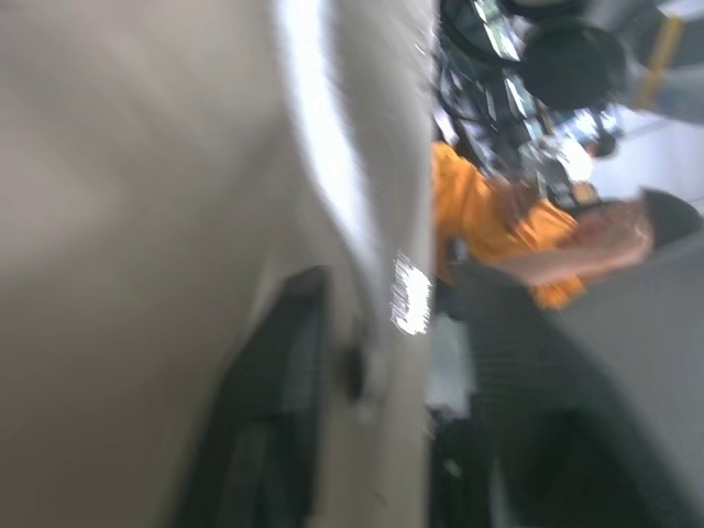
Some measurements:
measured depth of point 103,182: 9 cm
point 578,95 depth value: 26 cm
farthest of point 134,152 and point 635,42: point 635,42
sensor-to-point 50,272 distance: 8 cm
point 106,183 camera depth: 9 cm
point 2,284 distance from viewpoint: 8 cm
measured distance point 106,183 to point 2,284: 3 cm
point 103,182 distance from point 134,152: 1 cm
